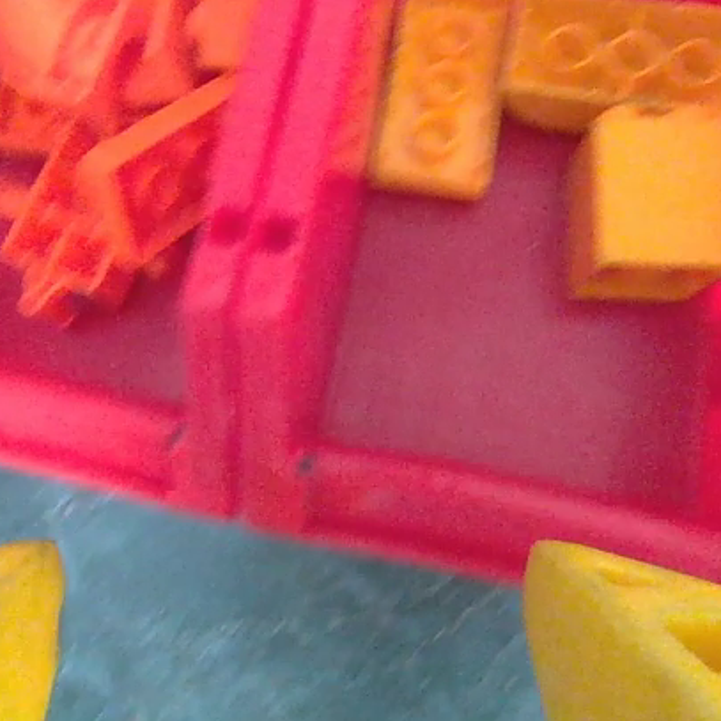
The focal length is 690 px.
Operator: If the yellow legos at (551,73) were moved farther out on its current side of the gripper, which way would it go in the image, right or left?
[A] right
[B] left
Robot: [A]
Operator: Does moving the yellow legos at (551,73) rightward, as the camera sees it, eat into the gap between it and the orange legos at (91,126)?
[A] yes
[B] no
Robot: [B]
